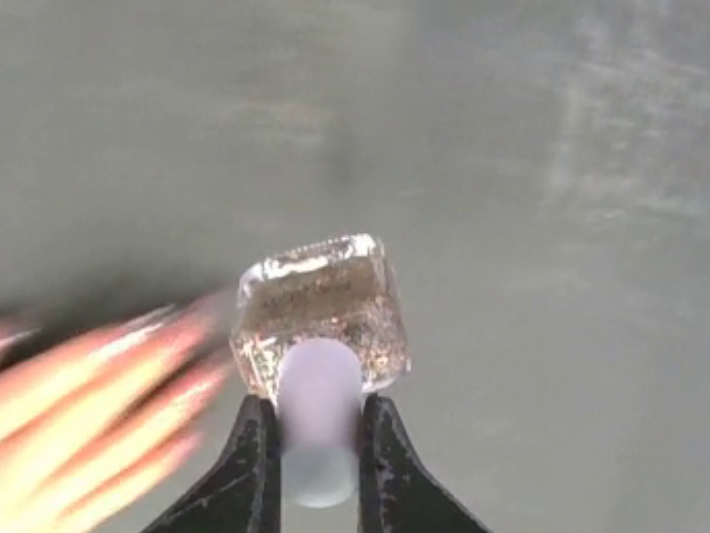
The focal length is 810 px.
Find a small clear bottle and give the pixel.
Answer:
(325, 306)

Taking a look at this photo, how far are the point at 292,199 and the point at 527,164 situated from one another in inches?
2.73

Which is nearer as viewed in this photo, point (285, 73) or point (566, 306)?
point (285, 73)

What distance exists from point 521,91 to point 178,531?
170 millimetres

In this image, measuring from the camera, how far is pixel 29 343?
0.271 meters

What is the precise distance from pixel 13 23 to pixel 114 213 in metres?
0.060

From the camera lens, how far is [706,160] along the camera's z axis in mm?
227

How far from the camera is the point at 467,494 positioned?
0.288 meters

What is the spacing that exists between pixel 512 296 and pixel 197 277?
0.099 metres

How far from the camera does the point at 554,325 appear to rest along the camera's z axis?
0.833 ft

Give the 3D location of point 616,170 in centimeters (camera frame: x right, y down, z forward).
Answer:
(7.4, -2.7, 23.0)

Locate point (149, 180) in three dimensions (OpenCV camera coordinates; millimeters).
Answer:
(-62, -26, 244)

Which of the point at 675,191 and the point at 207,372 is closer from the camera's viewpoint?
the point at 675,191

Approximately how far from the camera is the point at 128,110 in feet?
0.771

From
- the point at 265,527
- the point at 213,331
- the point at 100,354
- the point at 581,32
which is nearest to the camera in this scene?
the point at 265,527

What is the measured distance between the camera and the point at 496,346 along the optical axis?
10.21 inches

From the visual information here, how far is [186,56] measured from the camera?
227mm

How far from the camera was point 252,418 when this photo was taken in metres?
0.129
